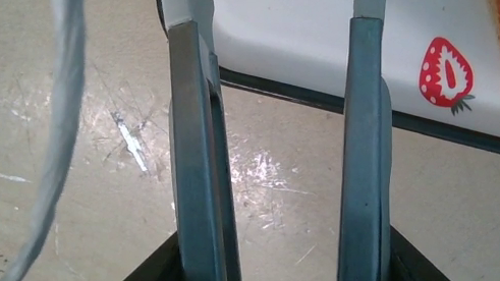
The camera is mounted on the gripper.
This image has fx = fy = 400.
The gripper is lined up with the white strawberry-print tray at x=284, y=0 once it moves 0 centimetres to the left and 3 centimetres up.
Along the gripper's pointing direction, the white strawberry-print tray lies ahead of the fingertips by 14 centimetres.
